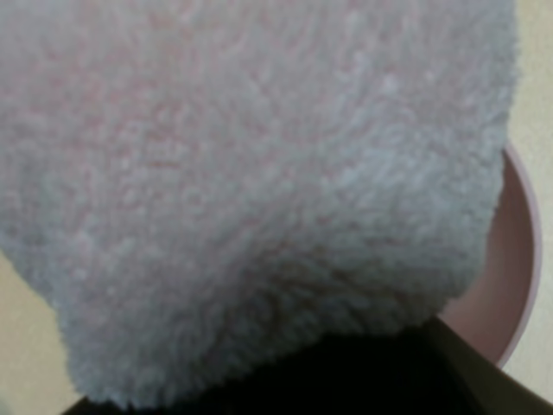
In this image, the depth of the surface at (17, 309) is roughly 244 mm.
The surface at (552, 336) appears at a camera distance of 262 mm.
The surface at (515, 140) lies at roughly 234 mm from the camera.
